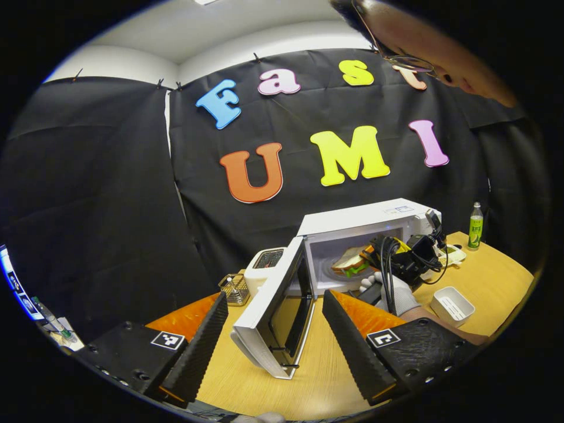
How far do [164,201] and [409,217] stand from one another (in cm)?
92.5

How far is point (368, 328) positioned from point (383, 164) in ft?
2.873

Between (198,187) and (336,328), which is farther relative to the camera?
(198,187)

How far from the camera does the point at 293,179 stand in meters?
0.836

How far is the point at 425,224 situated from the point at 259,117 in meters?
0.863

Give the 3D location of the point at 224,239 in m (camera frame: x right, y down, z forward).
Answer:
(-0.282, 0.159, 0.885)

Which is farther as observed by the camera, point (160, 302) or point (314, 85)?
point (314, 85)

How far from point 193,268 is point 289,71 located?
1.284 m

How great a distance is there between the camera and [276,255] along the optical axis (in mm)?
570

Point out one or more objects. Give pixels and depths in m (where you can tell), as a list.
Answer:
- green bottle [475, 225]
- toaster [266, 264]: 0.515 m
- small white tray [452, 306]
- microwave oven [357, 235]
- tabletop [311, 371]
- sandwich [349, 261]

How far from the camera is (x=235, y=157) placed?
839 millimetres

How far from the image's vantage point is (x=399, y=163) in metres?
0.741

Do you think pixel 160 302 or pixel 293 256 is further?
pixel 160 302

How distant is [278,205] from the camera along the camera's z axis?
0.848m

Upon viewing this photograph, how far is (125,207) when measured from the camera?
1.885ft

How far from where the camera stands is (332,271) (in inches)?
22.73

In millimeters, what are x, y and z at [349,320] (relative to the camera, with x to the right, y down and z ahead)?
(42, 75, 92)

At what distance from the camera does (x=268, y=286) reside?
0.254 metres
